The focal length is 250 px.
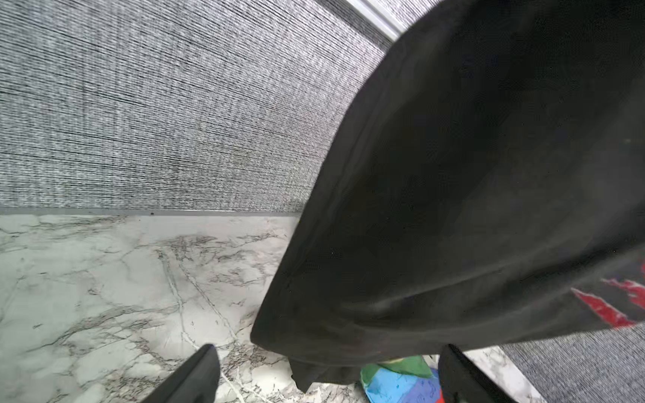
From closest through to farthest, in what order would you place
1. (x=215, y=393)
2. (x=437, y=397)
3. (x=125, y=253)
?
(x=437, y=397) → (x=215, y=393) → (x=125, y=253)

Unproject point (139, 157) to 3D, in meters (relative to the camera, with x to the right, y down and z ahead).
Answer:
(-0.335, -0.075, 0.474)

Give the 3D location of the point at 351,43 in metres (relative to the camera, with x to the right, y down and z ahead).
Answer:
(0.062, -0.309, 0.544)

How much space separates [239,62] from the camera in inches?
18.38

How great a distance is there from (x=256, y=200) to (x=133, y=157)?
270 mm

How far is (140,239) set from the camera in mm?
442

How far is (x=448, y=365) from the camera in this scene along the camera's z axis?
0.076 m

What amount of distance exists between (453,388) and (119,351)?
1.321 feet

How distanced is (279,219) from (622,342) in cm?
87.5

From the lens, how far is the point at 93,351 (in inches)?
11.94

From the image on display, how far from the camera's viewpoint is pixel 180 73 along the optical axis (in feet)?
1.427

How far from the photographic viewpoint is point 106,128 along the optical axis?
42.7cm

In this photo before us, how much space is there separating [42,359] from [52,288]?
0.089m

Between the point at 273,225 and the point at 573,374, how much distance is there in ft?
2.832

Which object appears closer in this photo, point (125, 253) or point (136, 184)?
point (125, 253)

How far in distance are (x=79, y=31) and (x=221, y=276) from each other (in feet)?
1.250

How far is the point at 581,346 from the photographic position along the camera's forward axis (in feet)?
2.030

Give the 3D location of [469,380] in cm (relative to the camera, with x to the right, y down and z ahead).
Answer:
(4.0, 4.5, 6.5)

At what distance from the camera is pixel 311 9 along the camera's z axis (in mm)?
469

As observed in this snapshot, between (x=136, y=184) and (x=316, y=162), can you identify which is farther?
(x=316, y=162)

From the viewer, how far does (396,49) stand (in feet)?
0.319

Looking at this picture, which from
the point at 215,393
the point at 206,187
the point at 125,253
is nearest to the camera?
the point at 215,393

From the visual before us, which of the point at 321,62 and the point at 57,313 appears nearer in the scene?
the point at 57,313
